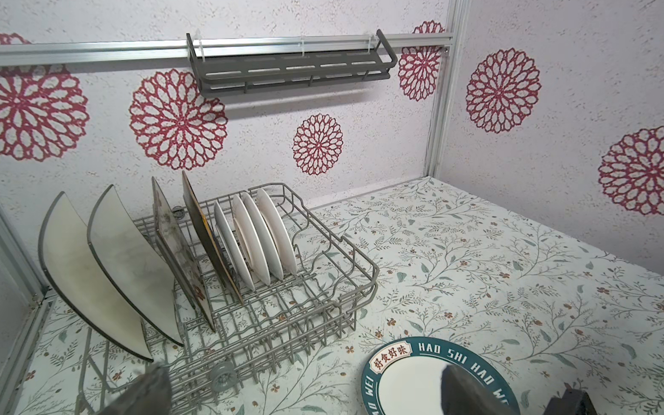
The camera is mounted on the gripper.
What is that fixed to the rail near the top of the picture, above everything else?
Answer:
It is a narrow grey hanging shelf.
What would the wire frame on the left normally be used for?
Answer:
Holding and drying dishes
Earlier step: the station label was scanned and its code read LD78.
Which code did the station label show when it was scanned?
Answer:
LD78
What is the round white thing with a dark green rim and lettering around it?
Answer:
It is a plate with a dark green lettered rim.
how far apart the point at (x=590, y=73) and the plate @ (x=407, y=394)
Answer in a sentence.
Answer:
distance from the point at (x=590, y=73) to the plate @ (x=407, y=394) is roughly 76.8 cm
Distance of the point at (x=590, y=73) from the lens? Answer in a sentence.
Answer:
The z-distance from the camera to the point at (x=590, y=73) is 69.9 cm.
